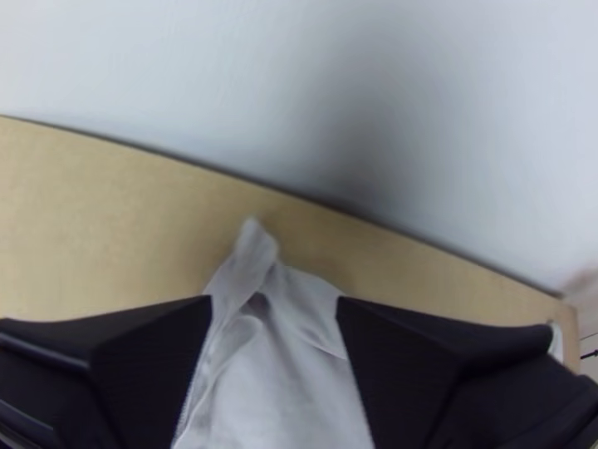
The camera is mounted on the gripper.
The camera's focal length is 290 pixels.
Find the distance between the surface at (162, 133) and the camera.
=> 17.3 cm.
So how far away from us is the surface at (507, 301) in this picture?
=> 29.2 cm.
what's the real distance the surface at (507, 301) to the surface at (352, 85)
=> 33.7 cm.
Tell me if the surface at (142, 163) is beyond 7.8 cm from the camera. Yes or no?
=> Yes.
